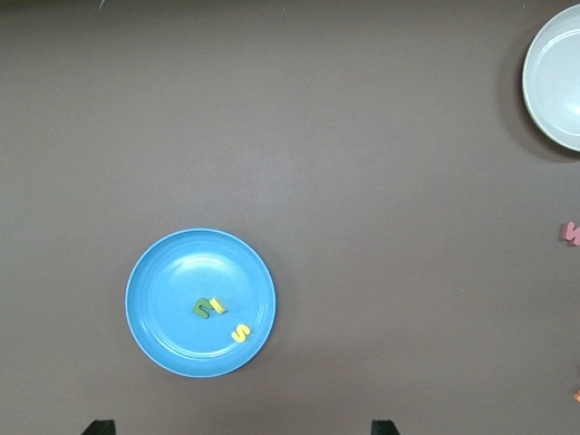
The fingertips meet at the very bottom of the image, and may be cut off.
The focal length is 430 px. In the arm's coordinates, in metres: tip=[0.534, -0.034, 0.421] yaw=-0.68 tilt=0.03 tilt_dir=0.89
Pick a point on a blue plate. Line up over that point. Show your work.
Blue plate: at (191, 266)
Going straight down, the gripper lands at: (265, 294)
Offset right in the image ≈ -0.100 m
Offset up in the image ≈ 0.039 m
Image right, in the arm's axes = (cos(yaw), sin(yaw)) = (cos(-0.68), sin(-0.68)) = (0.778, -0.629)
Image up, in the arm's axes = (-sin(yaw), cos(yaw)) = (0.629, 0.778)
Move = offset right × image right + offset up × image up = -0.100 × (0.778, -0.629) + 0.039 × (0.629, 0.778) = (-0.053, 0.093) m
New position = tip + move = (0.534, -0.034) + (-0.053, 0.093) = (0.481, 0.059) m
Length of the move = √((-0.053)² + 0.093²) = 0.107 m
Lined up before the move (within 0.02 m)? 0.107 ≥ 0.02, so no
